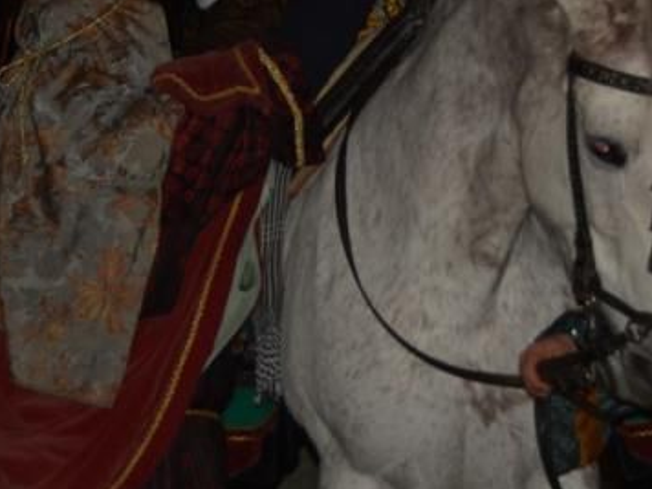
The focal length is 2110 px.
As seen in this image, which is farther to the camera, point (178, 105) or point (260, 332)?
point (260, 332)

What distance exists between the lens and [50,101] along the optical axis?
4326 mm

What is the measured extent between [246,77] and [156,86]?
19 centimetres

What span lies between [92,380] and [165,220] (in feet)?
1.17

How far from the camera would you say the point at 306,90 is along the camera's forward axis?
4495mm

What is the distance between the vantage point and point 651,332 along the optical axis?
147 inches

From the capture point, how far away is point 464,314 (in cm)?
446

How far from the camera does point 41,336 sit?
14.2ft

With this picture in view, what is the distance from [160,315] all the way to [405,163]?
610 millimetres

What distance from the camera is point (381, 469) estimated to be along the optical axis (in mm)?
4671

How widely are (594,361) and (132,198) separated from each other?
1.00 meters

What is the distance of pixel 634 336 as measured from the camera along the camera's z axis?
3.79 m

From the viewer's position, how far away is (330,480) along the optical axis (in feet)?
15.7

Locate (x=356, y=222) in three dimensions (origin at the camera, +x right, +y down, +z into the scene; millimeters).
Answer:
(66, -48, 4627)

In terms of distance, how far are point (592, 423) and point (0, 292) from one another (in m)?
1.27

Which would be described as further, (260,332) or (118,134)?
(260,332)

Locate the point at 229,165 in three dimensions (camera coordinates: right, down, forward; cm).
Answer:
(-20, -16, 437)

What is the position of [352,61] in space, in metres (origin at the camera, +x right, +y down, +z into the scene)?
(0.06, -0.42, 4.80)

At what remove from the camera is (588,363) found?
13.1 feet

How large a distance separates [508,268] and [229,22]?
1.33 m
